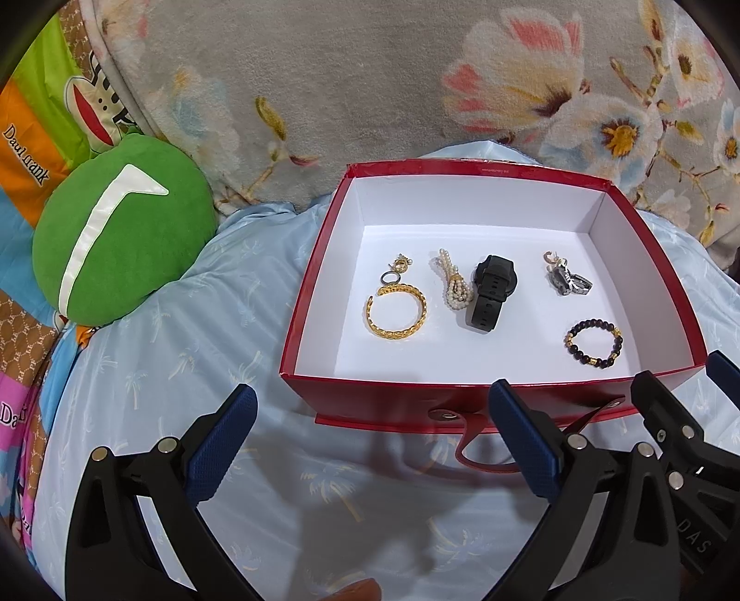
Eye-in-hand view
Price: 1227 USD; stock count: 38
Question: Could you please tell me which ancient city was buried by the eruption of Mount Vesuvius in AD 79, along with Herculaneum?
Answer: Pompeii

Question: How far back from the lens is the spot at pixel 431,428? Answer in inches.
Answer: about 7.8 inches

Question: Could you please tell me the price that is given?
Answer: 1227 USD

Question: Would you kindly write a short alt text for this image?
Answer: Jewellery and a black watch in an open red and white box on a bed.

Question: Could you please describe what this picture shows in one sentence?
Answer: A red box with a white interior, holding a watch and several pieces of jewellery, sits on a light blue sheet beside a round green cushion, with black gripper jaws in the foreground.

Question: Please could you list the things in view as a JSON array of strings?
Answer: ["red box with white interior", "black watch", "gold bangle", "beaded bracelet", "string of pearl-like beads", "small ring-shaped item", "silver-coloured trinket", "green round cushion", "floral blanket", "light blue sheet", "colourful patterned fabric", "black gripper jaws"]

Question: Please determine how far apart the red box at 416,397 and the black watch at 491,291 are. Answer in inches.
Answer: about 5.2 inches

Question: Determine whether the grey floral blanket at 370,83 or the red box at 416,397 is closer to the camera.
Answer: the red box

